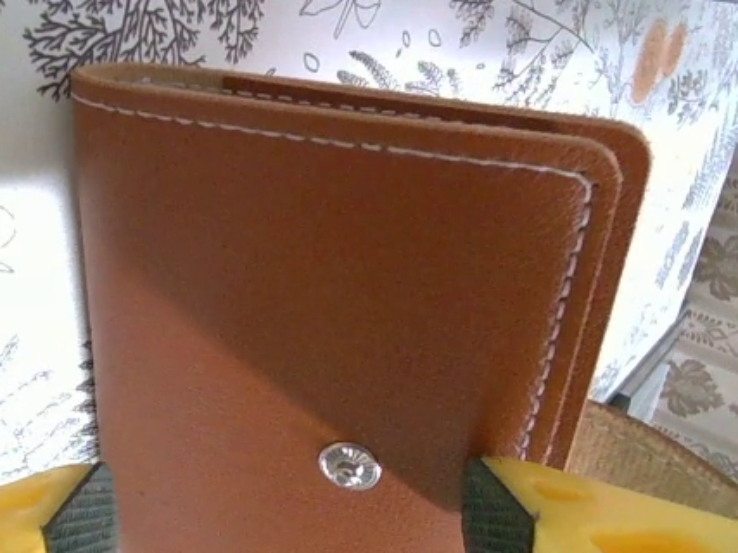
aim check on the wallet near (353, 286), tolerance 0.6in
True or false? false
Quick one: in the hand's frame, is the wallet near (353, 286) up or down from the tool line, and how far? up: 1.1in
